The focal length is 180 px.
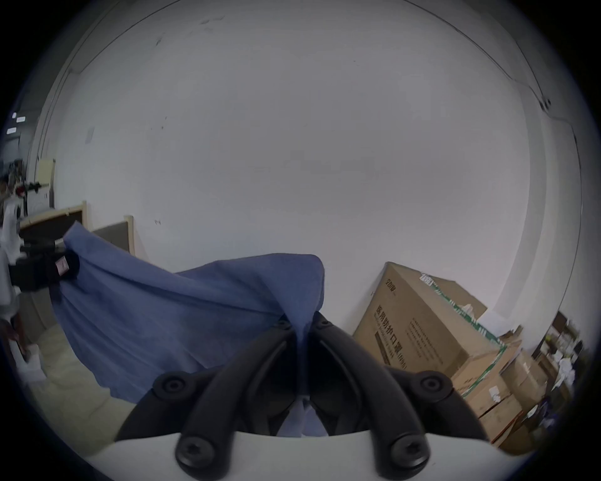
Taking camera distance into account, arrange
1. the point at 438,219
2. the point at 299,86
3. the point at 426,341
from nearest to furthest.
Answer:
the point at 426,341 < the point at 299,86 < the point at 438,219

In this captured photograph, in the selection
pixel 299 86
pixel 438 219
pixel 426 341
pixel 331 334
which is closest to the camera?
pixel 331 334

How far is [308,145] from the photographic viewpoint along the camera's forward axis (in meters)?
0.690

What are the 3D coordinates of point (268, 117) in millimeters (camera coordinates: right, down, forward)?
(-143, -546, 662)

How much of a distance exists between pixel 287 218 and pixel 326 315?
55.6cm

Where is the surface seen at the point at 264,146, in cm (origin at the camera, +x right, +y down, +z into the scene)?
(-15.6, -41.0, 69.8)

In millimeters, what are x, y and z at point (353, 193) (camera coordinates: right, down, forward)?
(232, -204, 736)

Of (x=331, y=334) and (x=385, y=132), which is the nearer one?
(x=331, y=334)

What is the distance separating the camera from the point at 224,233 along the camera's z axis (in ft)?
2.647

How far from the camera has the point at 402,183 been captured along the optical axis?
70.7 centimetres

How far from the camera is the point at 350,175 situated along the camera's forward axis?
716mm

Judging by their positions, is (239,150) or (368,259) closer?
(239,150)

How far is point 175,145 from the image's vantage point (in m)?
0.695

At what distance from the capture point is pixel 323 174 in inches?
28.41

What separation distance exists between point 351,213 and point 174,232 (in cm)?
92.0

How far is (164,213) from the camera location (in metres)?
0.792

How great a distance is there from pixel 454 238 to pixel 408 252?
32.4 cm

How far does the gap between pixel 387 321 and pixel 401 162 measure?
0.713 metres

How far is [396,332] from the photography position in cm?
56.0

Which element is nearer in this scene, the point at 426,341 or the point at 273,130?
the point at 426,341

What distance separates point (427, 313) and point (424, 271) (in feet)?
1.545

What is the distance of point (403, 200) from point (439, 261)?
0.426 meters

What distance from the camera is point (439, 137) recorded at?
2.032 feet
